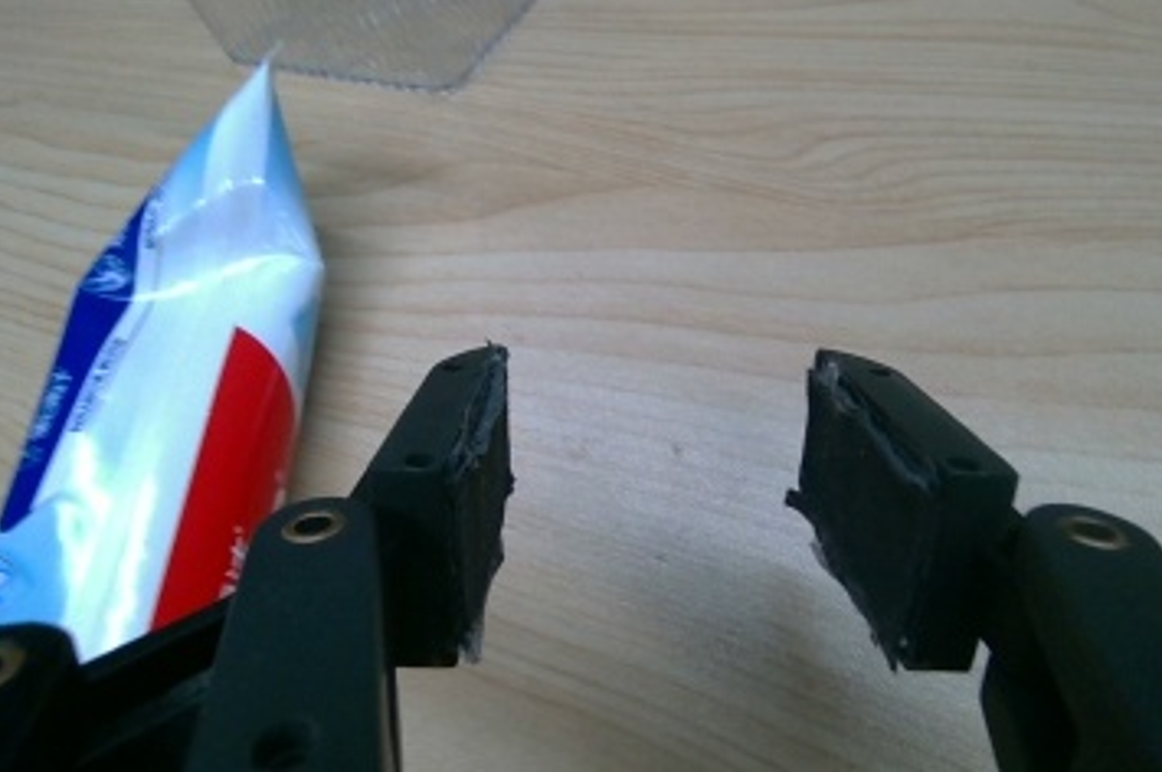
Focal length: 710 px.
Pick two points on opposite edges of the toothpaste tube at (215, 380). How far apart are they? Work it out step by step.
Actual span ≈ 4.8 cm
Opposite edges: (67, 329), (299, 410)
Span in pixels = √((299 - 67)² + (410 - 329)²) = 246 px
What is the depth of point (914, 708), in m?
0.113
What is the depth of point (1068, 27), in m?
0.195
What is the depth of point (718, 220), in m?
0.175
